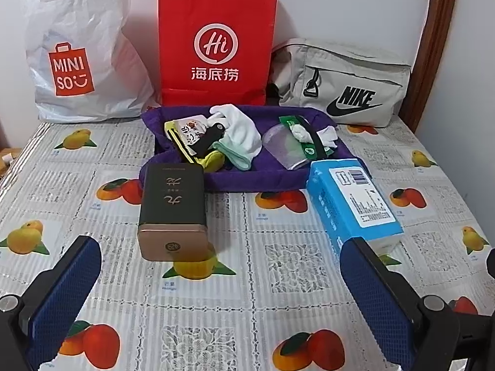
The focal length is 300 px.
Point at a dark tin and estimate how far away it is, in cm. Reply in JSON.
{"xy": [172, 212], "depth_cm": 34.5}
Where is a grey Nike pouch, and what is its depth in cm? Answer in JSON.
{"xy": [344, 82], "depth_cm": 60.9}
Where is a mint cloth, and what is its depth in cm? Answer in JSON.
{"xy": [233, 153], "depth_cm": 47.8}
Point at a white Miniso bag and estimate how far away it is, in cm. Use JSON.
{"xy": [79, 50], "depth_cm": 46.6}
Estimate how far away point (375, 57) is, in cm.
61.7
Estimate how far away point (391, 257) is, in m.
0.38
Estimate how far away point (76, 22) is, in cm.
44.2
